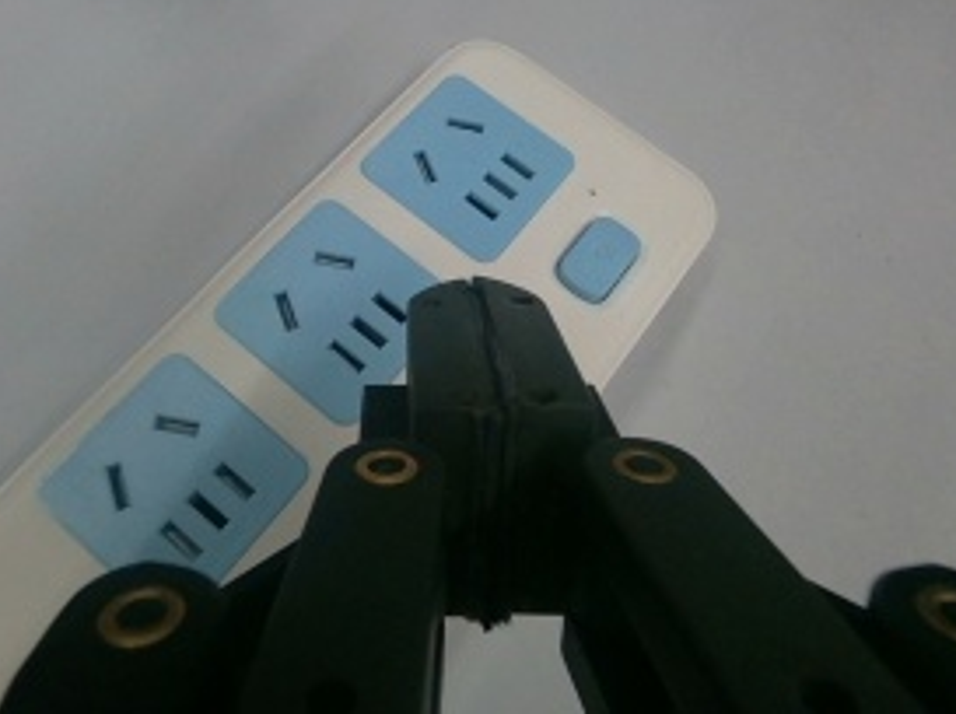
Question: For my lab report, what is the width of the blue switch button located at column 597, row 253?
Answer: 1.2cm

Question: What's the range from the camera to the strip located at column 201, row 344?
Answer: 14.0cm

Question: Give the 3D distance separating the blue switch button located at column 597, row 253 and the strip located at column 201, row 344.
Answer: 7.9cm

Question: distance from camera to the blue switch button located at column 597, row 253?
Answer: 15.2cm

